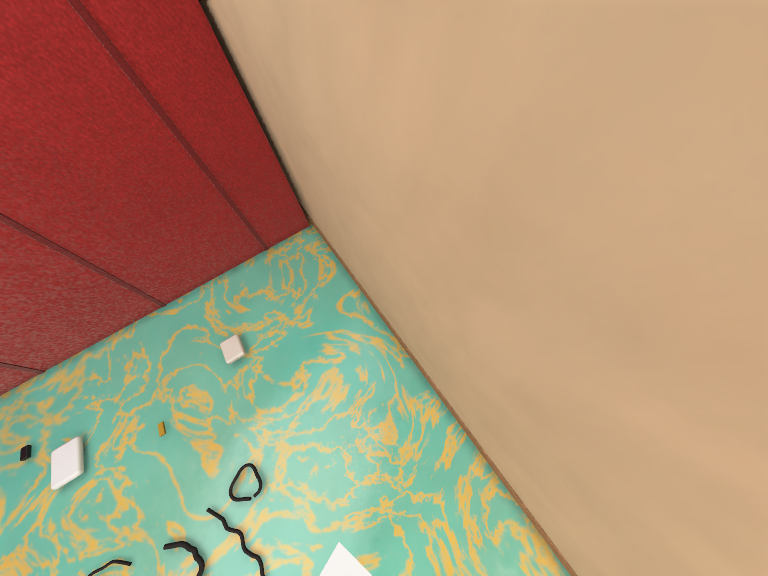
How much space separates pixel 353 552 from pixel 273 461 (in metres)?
0.406

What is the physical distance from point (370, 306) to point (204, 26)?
3.684ft

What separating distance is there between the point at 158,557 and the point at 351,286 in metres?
1.196

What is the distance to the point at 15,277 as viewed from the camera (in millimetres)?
1015

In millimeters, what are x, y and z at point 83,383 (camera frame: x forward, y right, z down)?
(1283, -1409, 448)

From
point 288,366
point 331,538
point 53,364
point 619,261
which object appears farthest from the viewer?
point 53,364

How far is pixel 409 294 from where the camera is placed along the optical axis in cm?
65.6

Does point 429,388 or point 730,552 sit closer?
point 730,552

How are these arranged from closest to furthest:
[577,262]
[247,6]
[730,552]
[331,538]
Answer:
1. [577,262]
2. [730,552]
3. [247,6]
4. [331,538]

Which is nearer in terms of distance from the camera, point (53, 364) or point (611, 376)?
point (611, 376)

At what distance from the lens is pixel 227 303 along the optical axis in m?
1.417

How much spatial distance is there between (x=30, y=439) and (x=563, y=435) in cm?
199.7

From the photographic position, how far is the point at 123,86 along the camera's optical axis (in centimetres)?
83.5

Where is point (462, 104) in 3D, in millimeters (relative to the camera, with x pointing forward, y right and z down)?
(217, 62, -146)

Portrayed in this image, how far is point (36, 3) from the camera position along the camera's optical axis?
664 mm

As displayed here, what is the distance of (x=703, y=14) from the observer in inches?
3.98

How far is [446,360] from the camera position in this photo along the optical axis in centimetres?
69.6

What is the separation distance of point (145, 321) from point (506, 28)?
6.045ft

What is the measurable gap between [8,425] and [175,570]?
42.54 inches

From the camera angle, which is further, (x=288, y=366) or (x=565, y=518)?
(x=288, y=366)

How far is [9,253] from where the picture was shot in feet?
3.143

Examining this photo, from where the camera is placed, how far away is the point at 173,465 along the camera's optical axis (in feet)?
3.509

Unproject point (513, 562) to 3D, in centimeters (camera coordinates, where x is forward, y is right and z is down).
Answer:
(83.5, 39.5, 83.7)
